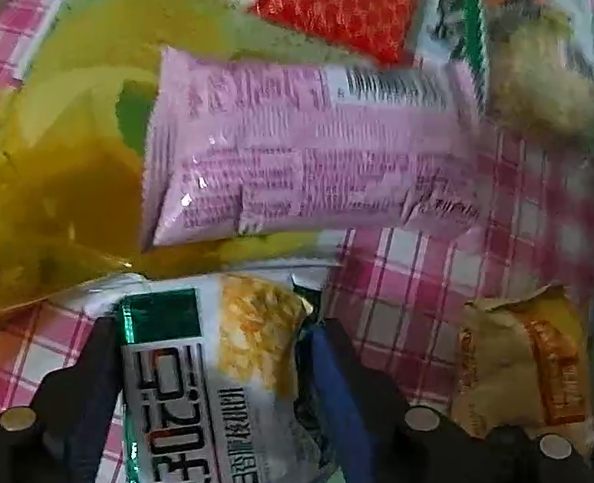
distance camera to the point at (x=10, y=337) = 4.8 in
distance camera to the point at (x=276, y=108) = 4.6 in
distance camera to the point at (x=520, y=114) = 6.3 in
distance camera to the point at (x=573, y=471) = 2.7 in
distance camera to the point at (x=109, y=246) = 5.3 in
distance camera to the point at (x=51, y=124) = 5.4 in
